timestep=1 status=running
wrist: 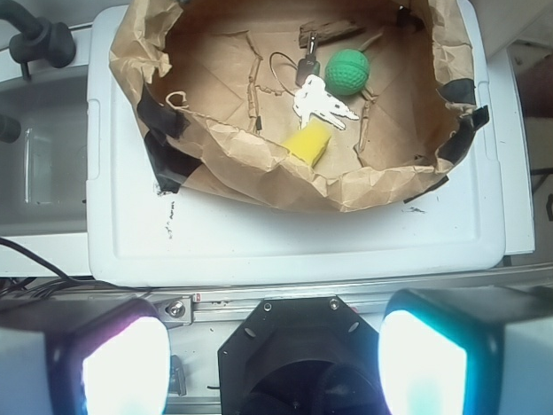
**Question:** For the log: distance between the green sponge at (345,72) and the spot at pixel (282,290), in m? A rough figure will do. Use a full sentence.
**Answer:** The segment joining the green sponge at (345,72) and the spot at pixel (282,290) has a length of 0.21 meters.

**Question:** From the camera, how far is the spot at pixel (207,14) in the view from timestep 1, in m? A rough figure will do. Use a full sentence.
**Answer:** The distance from the camera to the spot at pixel (207,14) in the view from timestep 1 is 0.28 meters.

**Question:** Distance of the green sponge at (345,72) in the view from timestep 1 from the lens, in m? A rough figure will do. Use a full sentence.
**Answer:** The range from the camera to the green sponge at (345,72) in the view from timestep 1 is 0.26 meters.

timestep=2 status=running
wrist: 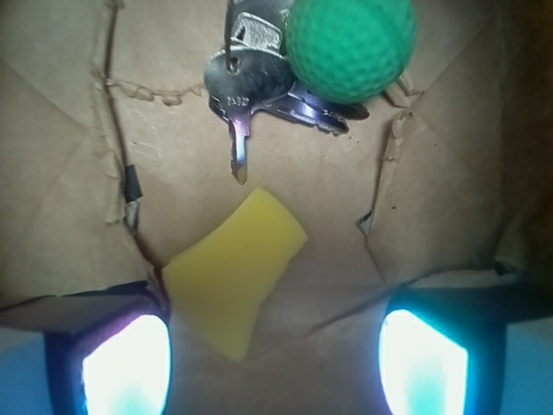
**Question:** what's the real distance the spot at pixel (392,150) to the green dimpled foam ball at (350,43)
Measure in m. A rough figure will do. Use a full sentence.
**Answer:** A string stretched from the spot at pixel (392,150) to the green dimpled foam ball at (350,43) would measure 0.05 meters.

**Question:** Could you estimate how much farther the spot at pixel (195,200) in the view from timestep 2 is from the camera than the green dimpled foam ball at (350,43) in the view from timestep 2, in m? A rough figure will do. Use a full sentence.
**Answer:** Depth-wise, the spot at pixel (195,200) in the view from timestep 2 exceeds the green dimpled foam ball at (350,43) in the view from timestep 2 by 0.04 meters.

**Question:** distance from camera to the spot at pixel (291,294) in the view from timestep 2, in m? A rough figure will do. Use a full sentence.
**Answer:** Along the camera's viewing axis, the spot at pixel (291,294) in the view from timestep 2 is 0.13 meters out.

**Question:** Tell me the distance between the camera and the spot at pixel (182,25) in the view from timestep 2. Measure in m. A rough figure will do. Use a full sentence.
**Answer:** The estimated depth of the spot at pixel (182,25) in the view from timestep 2 from the camera is 0.11 meters.

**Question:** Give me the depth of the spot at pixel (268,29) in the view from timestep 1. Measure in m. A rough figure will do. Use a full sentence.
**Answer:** Looking through the camera, the spot at pixel (268,29) in the view from timestep 1 is about 0.29 meters away.

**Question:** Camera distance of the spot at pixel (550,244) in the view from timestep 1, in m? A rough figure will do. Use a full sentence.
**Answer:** Relative to the camera, the spot at pixel (550,244) in the view from timestep 1 sits at a depth of 0.30 meters.

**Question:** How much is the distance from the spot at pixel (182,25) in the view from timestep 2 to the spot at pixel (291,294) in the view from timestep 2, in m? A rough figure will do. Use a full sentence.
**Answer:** As the crow flies, the spot at pixel (182,25) in the view from timestep 2 to the spot at pixel (291,294) in the view from timestep 2 is 0.12 meters.

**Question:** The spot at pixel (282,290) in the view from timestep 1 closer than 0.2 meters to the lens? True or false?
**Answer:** false

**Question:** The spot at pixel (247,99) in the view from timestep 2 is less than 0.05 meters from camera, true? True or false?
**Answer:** false

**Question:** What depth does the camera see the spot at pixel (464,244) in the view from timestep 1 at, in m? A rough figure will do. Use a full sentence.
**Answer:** The camera is separated from the spot at pixel (464,244) in the view from timestep 1 by 0.29 meters.

